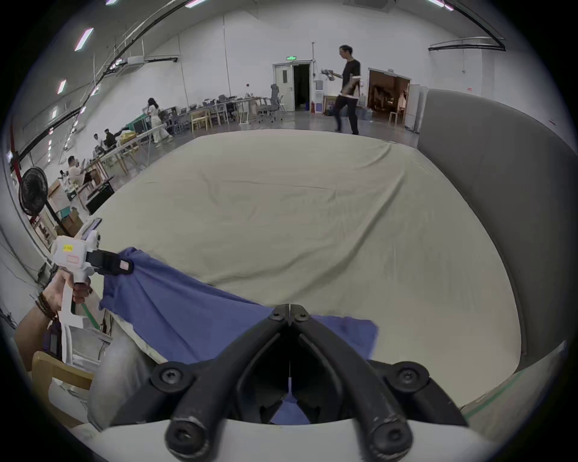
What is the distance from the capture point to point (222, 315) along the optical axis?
10.24 inches

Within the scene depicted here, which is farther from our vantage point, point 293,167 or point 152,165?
point 152,165

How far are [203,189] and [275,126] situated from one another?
3.989 m

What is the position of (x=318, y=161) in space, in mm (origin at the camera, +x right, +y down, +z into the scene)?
(129, -302, 696)

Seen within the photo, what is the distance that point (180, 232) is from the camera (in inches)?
16.69

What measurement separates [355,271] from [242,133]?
133.3cm

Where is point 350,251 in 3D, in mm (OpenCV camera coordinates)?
(135, 43, 359)

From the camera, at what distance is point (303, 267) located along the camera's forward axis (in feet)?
1.108

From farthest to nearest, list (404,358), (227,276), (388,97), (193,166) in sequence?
(388,97), (193,166), (227,276), (404,358)

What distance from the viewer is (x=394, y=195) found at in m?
0.510

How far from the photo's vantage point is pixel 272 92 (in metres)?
3.608

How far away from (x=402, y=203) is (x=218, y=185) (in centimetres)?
65.0

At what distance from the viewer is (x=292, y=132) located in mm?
1108

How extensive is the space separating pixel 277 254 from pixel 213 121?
6040 millimetres

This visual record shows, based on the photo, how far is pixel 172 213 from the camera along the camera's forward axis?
49.4 centimetres

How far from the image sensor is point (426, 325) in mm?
221

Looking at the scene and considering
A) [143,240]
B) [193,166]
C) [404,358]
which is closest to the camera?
[404,358]

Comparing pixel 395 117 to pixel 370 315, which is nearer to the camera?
pixel 370 315

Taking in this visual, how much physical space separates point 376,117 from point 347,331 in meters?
7.673

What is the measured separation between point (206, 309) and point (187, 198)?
1.452 ft

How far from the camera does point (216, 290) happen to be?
299 millimetres

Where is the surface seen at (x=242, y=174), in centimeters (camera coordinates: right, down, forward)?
(-18.6, -22.8, 64.4)

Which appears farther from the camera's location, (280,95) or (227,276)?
(280,95)
